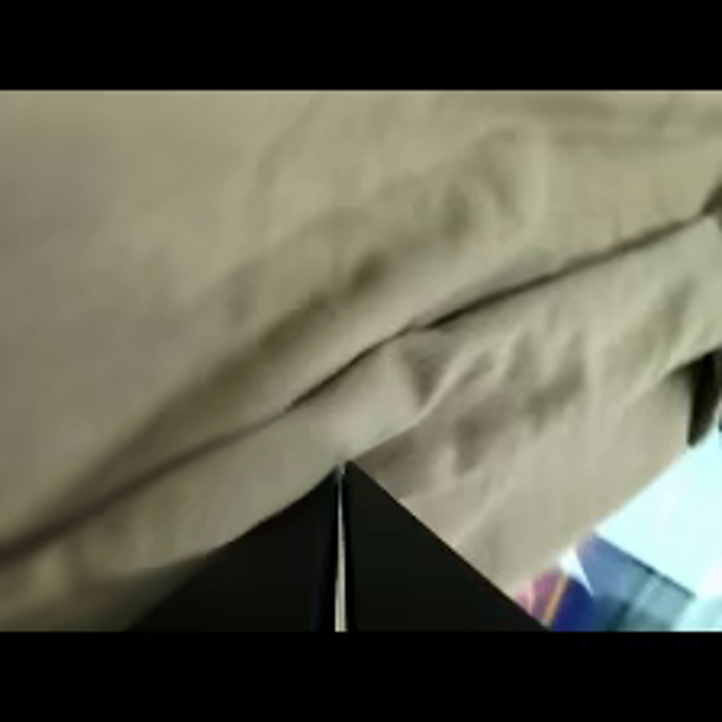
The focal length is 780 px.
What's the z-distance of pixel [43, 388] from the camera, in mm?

128

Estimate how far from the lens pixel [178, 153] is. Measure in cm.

13.3

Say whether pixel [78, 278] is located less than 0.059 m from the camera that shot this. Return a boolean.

False

